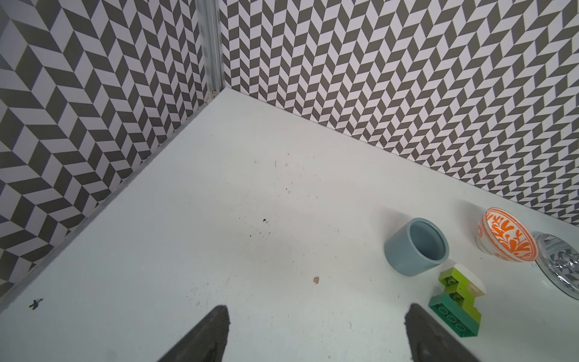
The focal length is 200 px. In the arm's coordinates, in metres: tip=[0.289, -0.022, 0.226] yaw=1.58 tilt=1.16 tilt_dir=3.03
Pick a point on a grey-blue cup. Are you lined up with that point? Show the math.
Grey-blue cup: at (407, 249)
Spot straight below the gripper: (262, 345)
Offset right in the picture: about 0.208 m
Offset up in the picture: about 0.118 m
Picture right, in the arm's axes = (cos(yaw), sin(yaw)) = (cos(1.58), sin(1.58)) = (-0.009, 1.000)
Picture up, in the arm's axes = (-sin(yaw), cos(yaw)) = (-1.000, -0.009)
Move = offset right * picture right + offset up * picture up = 0.208 * (-0.009, 1.000) + 0.118 * (-1.000, -0.009) = (-0.120, 0.207) m
New position = tip + move = (0.289, -0.022) + (-0.120, 0.207) = (0.169, 0.185) m
Length of the move = sqrt((-0.120)^2 + 0.207^2) = 0.239 m
Lined up (within 0.02 m)? 0.239 >= 0.02, so no
